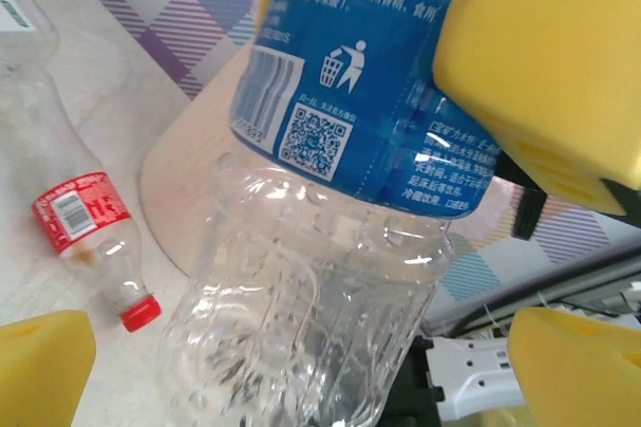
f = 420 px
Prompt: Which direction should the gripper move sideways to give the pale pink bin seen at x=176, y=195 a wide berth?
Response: Right

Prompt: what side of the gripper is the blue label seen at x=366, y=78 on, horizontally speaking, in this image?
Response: Right

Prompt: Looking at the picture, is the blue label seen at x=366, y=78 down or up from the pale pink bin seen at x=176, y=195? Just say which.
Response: Up

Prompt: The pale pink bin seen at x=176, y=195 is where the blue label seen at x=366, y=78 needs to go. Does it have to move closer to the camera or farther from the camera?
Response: Farther

